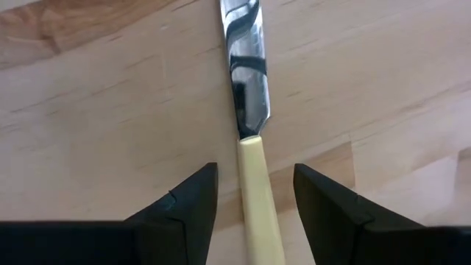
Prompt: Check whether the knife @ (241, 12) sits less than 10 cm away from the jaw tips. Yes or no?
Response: Yes.

